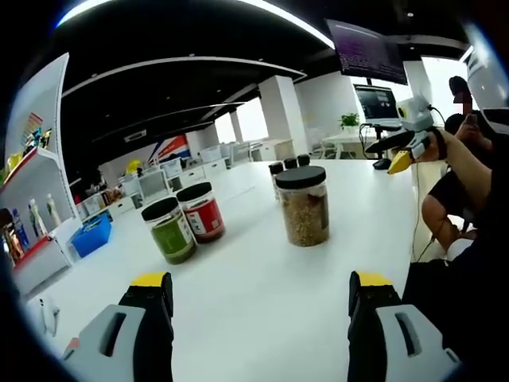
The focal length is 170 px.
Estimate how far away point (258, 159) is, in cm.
320.5
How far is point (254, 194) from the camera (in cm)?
60.3
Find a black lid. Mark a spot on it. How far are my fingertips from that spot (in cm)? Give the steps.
Where the fingertips would meet: at (257, 258), depth ≈ 12.4 cm
Black lid: at (305, 177), depth ≈ 24.3 cm
Forward = object depth − fingertip depth = 24.3 − 12.4 = 11.9 cm
Right of the fingertips ≈ 6.9 cm
Down from the fingertips ≈ -7.6 cm
Straight-line distance = √(forward² + right² + down²) = √(11.9² + 6.9² + (-7.6)²) = 15.7 cm
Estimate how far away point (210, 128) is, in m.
6.13
